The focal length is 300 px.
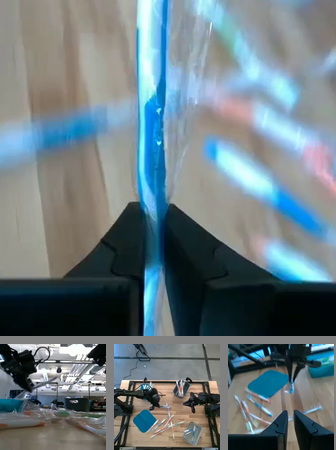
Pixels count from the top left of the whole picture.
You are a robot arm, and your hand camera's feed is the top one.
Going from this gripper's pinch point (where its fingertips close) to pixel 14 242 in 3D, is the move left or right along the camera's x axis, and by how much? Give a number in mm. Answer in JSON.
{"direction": "left", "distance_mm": 85}

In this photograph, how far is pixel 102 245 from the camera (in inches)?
2.83

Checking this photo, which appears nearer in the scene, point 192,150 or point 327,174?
point 192,150

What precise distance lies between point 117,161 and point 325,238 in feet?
0.588

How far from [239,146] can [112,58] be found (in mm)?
128

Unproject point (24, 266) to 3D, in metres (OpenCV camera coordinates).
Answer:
(-0.083, 0.057, 0.165)

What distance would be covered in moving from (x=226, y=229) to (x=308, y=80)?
198mm

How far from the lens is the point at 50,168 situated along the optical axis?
192 mm

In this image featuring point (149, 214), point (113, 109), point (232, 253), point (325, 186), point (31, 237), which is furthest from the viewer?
point (325, 186)

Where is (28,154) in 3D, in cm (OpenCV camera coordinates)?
(-9.2, -0.9, 18.9)

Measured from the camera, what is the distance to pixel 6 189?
0.176 meters

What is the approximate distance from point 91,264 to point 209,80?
0.792 ft

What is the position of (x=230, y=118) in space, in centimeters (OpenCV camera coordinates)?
(5.3, -4.2, 27.0)

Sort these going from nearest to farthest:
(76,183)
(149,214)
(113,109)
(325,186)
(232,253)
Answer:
(232,253) → (149,214) → (76,183) → (113,109) → (325,186)

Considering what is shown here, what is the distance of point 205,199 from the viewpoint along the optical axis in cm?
23.1

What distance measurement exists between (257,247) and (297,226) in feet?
0.152

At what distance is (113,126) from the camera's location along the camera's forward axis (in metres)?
0.222

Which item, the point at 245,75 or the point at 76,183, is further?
the point at 245,75

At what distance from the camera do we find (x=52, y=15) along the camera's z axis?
23.8cm

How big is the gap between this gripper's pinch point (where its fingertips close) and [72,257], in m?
0.093

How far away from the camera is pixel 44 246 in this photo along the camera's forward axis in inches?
6.81

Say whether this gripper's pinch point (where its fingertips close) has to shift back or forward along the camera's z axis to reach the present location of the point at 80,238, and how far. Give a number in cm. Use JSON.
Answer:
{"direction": "forward", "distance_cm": 7.4}

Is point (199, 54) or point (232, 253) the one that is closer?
point (232, 253)

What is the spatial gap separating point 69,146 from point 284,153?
0.184 m

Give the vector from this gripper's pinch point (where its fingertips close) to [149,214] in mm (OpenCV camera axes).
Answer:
(0, -5, -15)

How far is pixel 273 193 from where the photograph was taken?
0.842 feet

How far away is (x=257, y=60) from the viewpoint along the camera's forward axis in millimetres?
312
